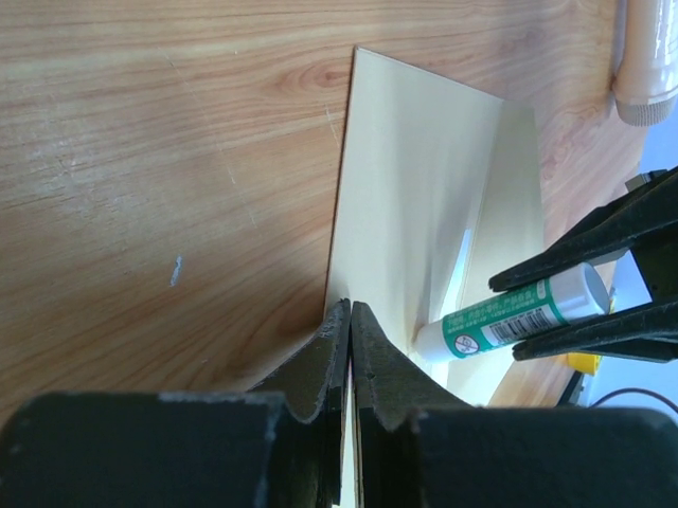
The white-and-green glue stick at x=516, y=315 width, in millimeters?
My estimate is 18 millimeters.
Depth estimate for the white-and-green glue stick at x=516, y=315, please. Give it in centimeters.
Around 16.4 centimeters.
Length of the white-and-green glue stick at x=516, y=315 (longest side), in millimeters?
77 millimeters end to end.
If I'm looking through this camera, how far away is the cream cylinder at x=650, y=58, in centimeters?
I'd estimate 33.8 centimeters.
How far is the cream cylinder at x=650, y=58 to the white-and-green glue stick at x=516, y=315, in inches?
Approximately 11.5 inches.
